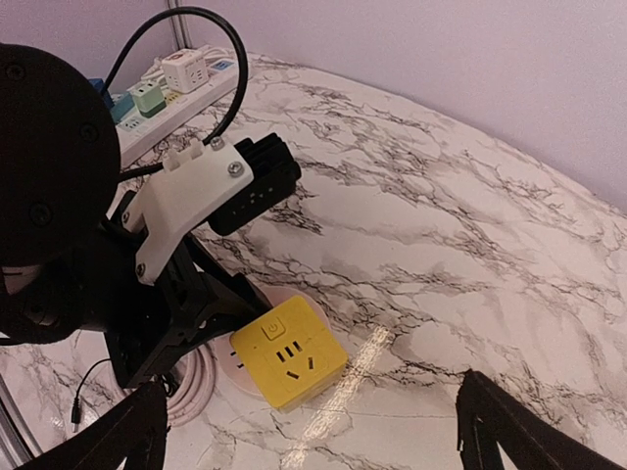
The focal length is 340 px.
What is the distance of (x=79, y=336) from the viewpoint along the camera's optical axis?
0.975ft

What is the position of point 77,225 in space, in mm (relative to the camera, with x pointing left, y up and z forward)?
(53, 2, 66)

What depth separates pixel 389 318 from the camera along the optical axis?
30.9 cm

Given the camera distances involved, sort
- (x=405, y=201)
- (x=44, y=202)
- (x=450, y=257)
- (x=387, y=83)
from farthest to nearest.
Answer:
(x=387, y=83) → (x=405, y=201) → (x=450, y=257) → (x=44, y=202)

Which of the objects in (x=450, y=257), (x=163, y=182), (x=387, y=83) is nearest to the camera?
(x=163, y=182)

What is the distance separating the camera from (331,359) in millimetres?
201

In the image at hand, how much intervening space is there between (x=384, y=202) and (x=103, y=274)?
1.067ft

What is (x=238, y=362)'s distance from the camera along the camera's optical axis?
287mm

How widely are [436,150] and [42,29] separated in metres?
0.754

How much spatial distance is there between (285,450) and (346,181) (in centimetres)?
30.8

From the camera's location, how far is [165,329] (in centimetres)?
13.6

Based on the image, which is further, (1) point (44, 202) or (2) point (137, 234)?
(2) point (137, 234)

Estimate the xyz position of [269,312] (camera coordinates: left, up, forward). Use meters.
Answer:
(0.024, -0.054, 0.221)

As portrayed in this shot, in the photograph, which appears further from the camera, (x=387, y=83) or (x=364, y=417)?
(x=387, y=83)

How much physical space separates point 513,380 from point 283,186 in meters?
0.284

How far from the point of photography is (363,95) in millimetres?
539

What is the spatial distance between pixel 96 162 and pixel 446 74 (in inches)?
21.14

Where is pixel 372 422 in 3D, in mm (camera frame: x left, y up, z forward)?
(-57, -161, 252)

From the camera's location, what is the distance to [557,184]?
1.352 feet

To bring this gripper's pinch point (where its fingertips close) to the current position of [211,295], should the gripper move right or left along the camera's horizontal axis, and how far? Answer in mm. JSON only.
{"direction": "left", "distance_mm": 50}

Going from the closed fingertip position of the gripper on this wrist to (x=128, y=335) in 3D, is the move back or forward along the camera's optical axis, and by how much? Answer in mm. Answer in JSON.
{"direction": "forward", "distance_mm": 55}

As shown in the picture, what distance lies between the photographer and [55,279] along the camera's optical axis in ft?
0.365

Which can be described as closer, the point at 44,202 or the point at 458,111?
the point at 44,202

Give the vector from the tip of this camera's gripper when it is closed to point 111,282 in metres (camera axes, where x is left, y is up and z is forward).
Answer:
(0.091, 0.029, 0.044)

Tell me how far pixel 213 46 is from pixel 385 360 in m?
0.759

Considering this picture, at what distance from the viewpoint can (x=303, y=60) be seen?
611 mm

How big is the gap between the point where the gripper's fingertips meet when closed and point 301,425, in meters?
0.194
